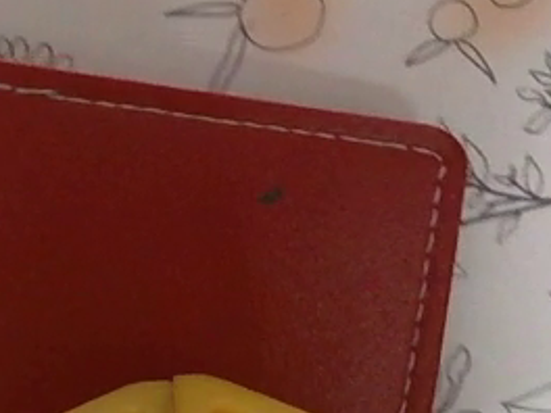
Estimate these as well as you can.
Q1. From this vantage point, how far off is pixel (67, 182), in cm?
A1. 9.7 centimeters

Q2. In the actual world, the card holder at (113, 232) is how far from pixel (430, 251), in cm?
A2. 4.0 centimeters

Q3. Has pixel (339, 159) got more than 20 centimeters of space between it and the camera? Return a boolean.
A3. false

